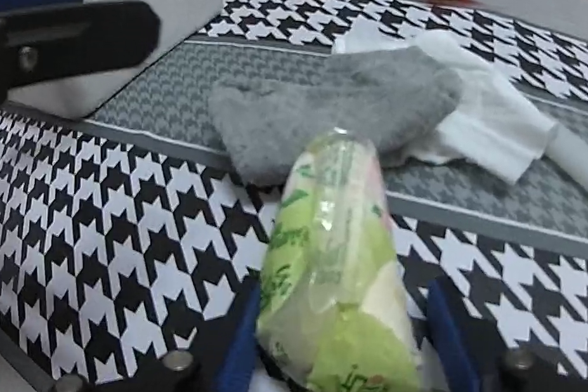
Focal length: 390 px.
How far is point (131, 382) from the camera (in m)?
0.070
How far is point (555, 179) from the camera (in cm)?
16.7
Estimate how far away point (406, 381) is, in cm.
8.6
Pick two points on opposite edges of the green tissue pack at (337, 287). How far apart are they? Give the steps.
Physical size ≈ 3.9 cm
Edges: (260, 307), (401, 272)
Apparent size = √((401 − 260)² + (307 − 272)²) = 145 px
